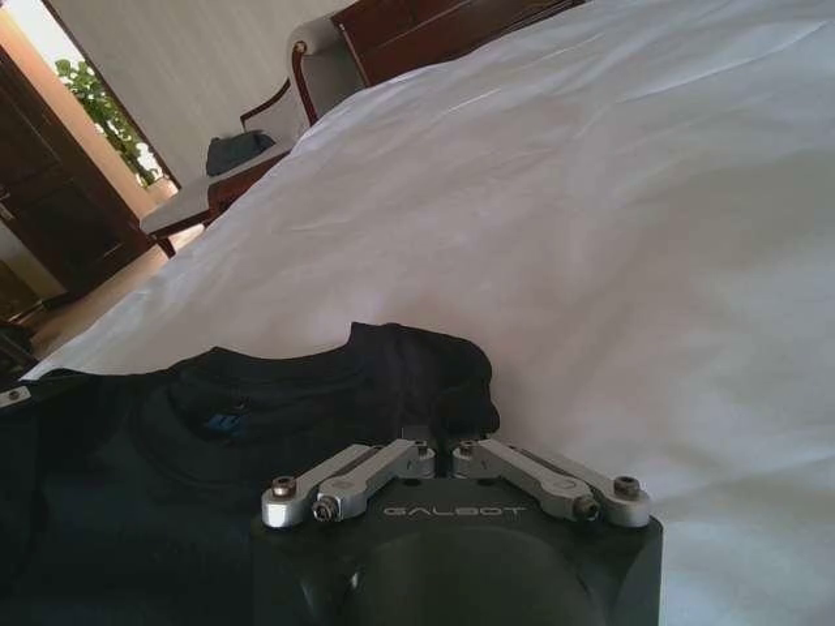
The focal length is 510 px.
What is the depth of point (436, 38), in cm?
251.0
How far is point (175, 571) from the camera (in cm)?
23.8
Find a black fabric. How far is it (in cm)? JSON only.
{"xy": [135, 479], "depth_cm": 28.7}
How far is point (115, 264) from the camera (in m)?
4.473
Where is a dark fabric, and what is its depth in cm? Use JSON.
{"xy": [232, 150], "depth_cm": 340.4}
